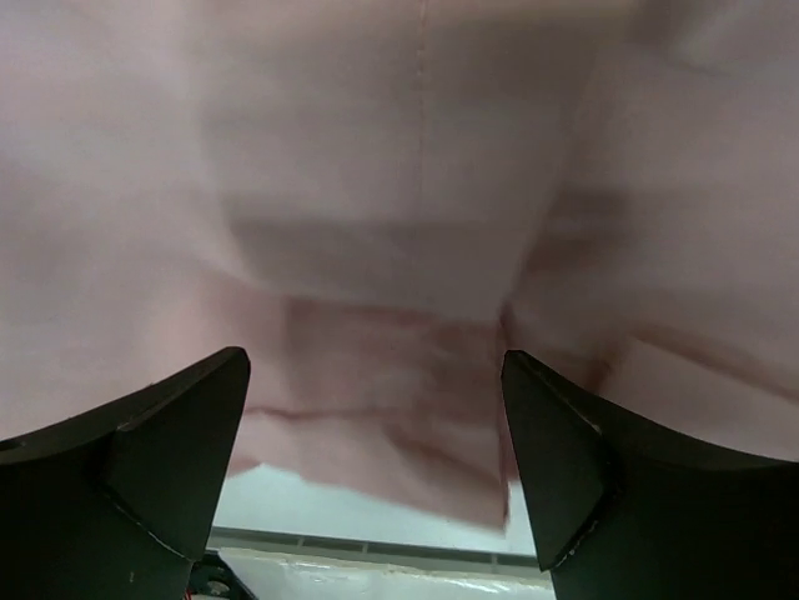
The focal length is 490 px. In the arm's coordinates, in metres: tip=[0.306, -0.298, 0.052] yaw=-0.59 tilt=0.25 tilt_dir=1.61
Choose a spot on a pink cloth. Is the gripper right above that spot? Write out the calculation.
Pink cloth: at (601, 174)
Going straight down, the gripper lands at: (382, 321)
Gap right in the image ≈ 0.055 m
Gap up in the image ≈ 0.057 m
Image right, in the arm's axes = (cos(yaw), sin(yaw)) = (cos(-0.59), sin(-0.59)) = (0.831, -0.556)
Image up, in the arm's axes = (-sin(yaw), cos(yaw)) = (0.556, 0.831)
Move = gap right × image right + gap up × image up = 0.055 × (0.831, -0.556) + 0.057 × (0.556, 0.831) = (0.077, 0.017) m
Goal = tip + move = (0.306, -0.298) + (0.077, 0.017) = (0.383, -0.281) m
Distance to move = √(0.077² + 0.017²) = 0.079 m
Lined up (within 0.02 m)? 0.079 ≥ 0.02, so no
